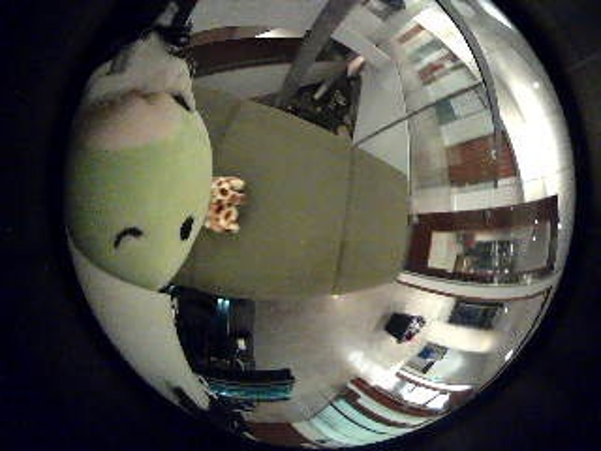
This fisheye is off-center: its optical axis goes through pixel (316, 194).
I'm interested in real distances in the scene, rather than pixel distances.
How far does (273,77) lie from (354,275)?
214.31 inches

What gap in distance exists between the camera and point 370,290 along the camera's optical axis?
124.8 centimetres

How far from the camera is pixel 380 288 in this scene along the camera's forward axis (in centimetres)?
131.4

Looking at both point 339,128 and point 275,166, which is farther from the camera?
point 339,128

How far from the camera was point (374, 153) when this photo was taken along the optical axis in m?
2.75

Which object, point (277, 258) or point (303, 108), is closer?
point (277, 258)

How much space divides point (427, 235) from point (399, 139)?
171.5 cm

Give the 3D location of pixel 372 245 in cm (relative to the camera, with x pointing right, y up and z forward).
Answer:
(28.3, -27.9, 68.0)

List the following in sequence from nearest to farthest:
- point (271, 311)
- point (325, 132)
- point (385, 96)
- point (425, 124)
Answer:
1. point (325, 132)
2. point (271, 311)
3. point (425, 124)
4. point (385, 96)

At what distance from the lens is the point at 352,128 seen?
436.0 centimetres

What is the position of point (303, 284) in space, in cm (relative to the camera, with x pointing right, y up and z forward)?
(-6.0, -36.6, 49.0)

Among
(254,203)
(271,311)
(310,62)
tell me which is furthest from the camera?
(310,62)

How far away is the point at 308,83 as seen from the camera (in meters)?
4.82

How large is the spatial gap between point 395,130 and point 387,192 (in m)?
2.28

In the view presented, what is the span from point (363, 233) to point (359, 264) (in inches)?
5.96

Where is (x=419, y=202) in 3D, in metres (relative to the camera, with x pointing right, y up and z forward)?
(1.423, -0.144, 1.709)

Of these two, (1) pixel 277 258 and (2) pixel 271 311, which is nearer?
(1) pixel 277 258

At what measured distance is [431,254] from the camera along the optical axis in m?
1.30

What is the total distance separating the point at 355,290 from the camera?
60.4 centimetres

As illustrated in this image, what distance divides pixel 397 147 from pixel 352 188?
2.19 metres

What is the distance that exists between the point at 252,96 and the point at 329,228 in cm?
525.5

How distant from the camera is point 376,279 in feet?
2.22

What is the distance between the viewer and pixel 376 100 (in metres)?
3.22
